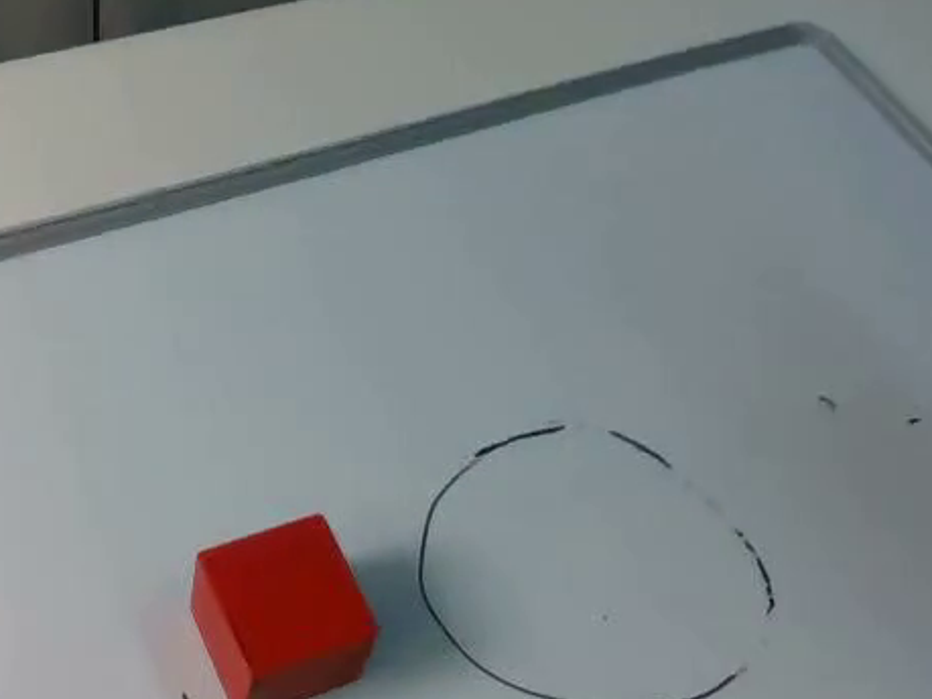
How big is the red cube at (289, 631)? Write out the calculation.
Physical size ≈ 6.5 cm
Endpoints: (251, 535), (315, 695)
Size in pixels = √((315 - 251)² + (695 - 535)²) = 172 px
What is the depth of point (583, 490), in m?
0.527
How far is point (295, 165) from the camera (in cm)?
60.7
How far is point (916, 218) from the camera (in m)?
0.653
